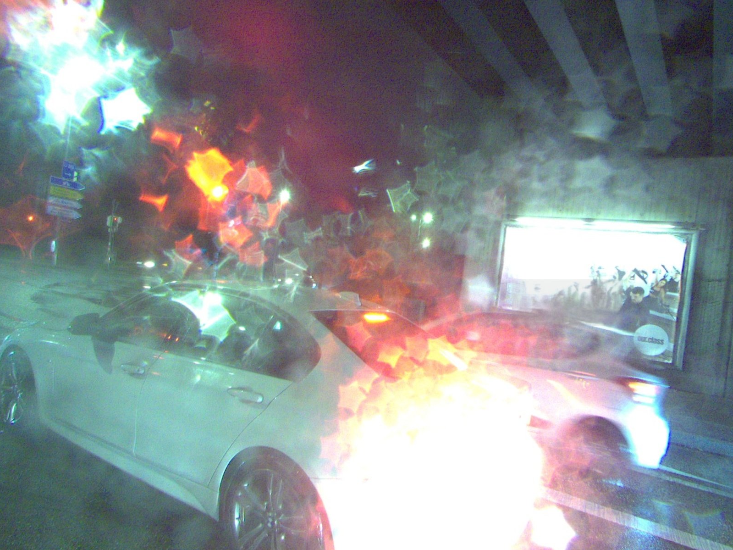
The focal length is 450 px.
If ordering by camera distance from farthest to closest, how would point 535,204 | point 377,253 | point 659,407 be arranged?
point 377,253 > point 535,204 > point 659,407

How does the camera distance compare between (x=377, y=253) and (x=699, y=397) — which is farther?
(x=377, y=253)

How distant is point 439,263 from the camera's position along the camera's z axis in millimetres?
16745

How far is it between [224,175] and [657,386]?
63.4m

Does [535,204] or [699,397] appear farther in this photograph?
[535,204]

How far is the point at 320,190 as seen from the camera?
93.1ft

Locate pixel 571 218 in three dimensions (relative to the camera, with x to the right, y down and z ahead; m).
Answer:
(4.37, -1.16, 9.68)

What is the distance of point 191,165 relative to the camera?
63501 mm

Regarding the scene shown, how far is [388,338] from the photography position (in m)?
2.93

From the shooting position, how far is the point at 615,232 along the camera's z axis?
9.71 metres

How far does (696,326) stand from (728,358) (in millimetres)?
791

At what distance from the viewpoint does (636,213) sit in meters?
9.65

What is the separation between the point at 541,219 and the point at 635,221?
5.82 feet

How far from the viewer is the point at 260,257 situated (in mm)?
68792

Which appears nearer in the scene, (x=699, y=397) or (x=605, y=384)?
(x=605, y=384)

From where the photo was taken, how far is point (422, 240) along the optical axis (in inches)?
1453

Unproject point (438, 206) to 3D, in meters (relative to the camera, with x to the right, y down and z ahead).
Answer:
(6.01, -5.54, 37.99)

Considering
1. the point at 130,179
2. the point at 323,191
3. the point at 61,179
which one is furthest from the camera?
the point at 130,179

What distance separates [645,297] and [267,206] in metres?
57.8

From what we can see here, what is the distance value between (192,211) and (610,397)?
58742 mm

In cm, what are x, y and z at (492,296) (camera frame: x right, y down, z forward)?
(307, 51, 1101)

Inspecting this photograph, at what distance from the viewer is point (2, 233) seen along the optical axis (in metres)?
43.4

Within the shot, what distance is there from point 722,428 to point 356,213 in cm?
2443
